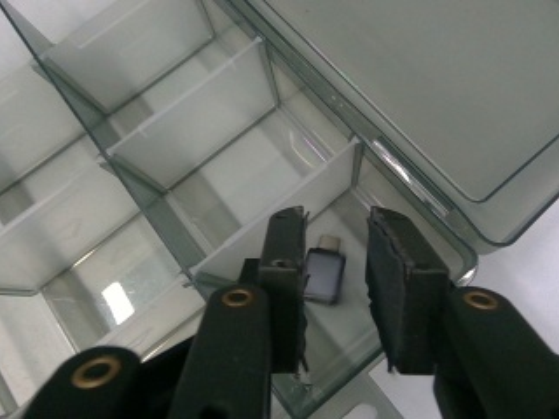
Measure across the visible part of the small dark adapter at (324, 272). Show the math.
Physical size ~ 2.5 cm
Opposite edges: (323, 301), (327, 234)
Size in pixels = sqrt((327 - 323)**2 + (301 - 234)**2) = 67 px
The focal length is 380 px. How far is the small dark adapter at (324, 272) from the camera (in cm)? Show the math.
Distance = focal length * physical size / size in pixels = 380 * 2.5 / 67 = 14.2 cm
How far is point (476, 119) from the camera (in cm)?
15.1
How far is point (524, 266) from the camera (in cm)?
13.9
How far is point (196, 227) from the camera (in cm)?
15.2
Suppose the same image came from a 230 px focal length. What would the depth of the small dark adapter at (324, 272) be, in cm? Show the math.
Distance = focal length * physical size / size in pixels = 230 * 2.5 / 67 = 8.6 cm
